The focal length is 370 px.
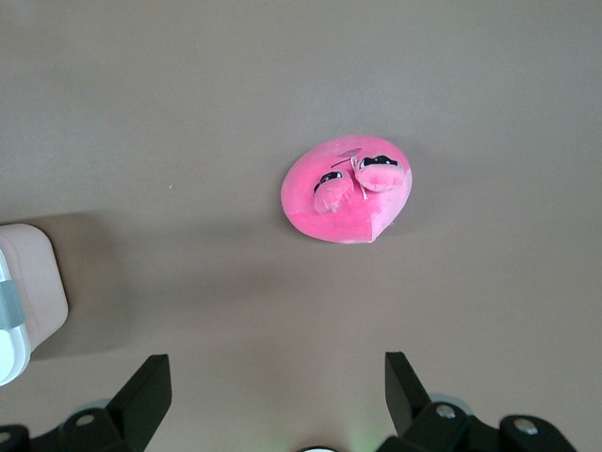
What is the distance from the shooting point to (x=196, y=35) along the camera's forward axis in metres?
0.560

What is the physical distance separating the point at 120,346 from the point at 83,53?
0.500 metres

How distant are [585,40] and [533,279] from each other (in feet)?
1.248

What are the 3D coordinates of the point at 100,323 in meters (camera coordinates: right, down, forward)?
(-0.362, 0.175, 0.654)

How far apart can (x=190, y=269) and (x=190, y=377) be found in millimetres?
209

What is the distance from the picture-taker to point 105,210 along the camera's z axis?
61.5 centimetres

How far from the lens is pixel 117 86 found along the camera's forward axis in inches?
22.72

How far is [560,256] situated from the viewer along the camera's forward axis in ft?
1.995

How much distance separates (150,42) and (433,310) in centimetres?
63.9

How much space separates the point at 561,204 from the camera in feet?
1.943

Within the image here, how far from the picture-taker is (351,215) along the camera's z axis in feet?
1.501

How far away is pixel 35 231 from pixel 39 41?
0.300 metres

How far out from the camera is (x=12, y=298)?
19.65 inches

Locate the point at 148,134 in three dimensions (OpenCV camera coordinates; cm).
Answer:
(-24.8, -14.8, 59.0)

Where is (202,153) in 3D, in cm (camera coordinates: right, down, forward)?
(-16.1, -11.8, 59.3)

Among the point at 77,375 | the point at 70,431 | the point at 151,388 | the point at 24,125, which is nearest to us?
the point at 70,431

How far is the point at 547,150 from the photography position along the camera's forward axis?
0.577 m

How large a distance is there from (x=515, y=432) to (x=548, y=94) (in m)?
0.629

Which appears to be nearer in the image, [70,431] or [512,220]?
[70,431]

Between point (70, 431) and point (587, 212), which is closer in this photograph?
point (70, 431)

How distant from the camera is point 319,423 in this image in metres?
0.680

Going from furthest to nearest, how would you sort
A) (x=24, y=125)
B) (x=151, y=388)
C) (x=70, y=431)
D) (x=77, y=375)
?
(x=77, y=375) → (x=24, y=125) → (x=151, y=388) → (x=70, y=431)

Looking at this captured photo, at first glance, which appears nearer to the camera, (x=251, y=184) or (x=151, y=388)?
(x=151, y=388)
